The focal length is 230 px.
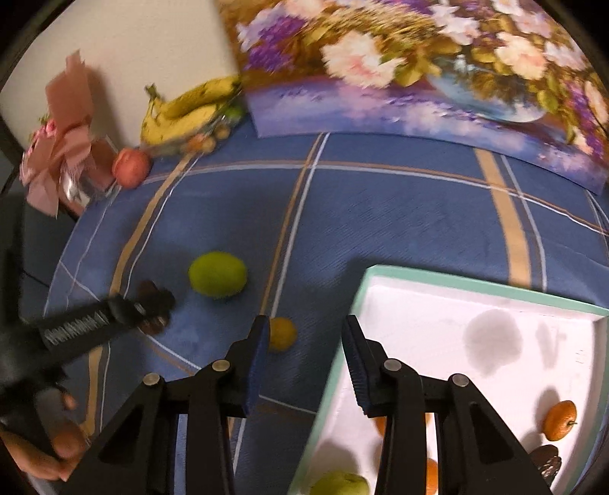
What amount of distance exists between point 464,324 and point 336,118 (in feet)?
0.84

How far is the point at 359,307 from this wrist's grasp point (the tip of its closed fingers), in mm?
36

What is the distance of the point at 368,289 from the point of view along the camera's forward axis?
0.516ft

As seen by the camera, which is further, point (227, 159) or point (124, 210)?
point (124, 210)

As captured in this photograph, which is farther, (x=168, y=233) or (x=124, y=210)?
(x=124, y=210)

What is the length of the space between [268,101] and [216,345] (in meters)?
0.28

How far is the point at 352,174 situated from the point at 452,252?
12.2cm

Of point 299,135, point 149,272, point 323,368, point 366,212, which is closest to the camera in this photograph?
point 323,368

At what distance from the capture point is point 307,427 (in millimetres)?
133

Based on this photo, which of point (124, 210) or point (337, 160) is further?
point (124, 210)

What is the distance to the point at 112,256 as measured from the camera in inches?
10.52

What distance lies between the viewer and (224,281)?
0.17m

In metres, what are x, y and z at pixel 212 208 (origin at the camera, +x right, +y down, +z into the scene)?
(-0.102, -0.059, 0.244)

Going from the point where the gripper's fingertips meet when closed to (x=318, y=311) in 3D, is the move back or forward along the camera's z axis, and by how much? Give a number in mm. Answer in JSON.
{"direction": "forward", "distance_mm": 40}

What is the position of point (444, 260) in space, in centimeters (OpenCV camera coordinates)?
(10.8, 0.0, 15.7)

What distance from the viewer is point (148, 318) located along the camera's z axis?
0.14 meters

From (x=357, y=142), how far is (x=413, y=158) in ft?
0.22

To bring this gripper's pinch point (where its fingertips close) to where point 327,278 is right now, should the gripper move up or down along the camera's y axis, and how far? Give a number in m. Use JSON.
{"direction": "up", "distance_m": 0.023}

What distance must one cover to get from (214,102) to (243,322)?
30.7cm

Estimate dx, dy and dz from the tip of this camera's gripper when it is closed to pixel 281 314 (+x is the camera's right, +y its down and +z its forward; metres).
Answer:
(-0.018, 0.004, 0.046)

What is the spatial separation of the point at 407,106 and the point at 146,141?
40.3 centimetres

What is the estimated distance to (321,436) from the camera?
124 mm

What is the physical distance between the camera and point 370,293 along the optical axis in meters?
0.16

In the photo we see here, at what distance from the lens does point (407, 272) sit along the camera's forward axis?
13.8 centimetres

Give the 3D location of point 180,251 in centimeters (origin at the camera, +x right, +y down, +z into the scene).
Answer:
(-13.3, -1.1, 22.8)

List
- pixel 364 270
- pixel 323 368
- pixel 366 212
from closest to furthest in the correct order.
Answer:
1. pixel 323 368
2. pixel 364 270
3. pixel 366 212

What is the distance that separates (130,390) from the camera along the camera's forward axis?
16.9cm
